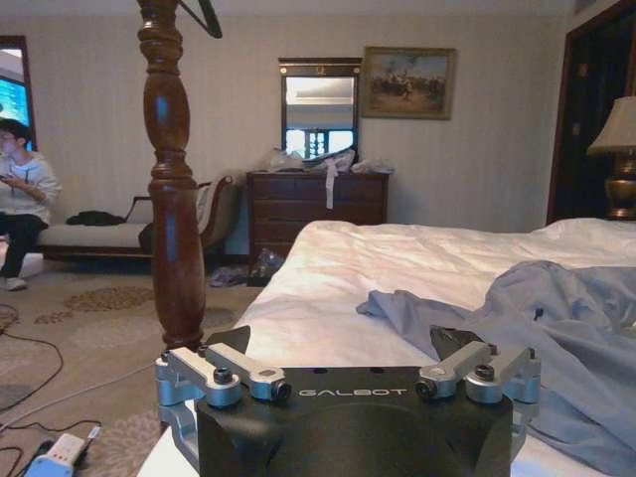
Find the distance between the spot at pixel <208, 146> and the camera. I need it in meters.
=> 3.678 m
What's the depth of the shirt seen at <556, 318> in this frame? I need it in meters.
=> 0.425 m
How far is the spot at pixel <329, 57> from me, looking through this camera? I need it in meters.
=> 3.521 m
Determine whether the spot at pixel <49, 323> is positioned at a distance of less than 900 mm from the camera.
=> nope
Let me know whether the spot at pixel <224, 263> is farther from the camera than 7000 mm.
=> nope
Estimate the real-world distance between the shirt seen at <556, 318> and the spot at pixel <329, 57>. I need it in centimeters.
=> 356.7 cm
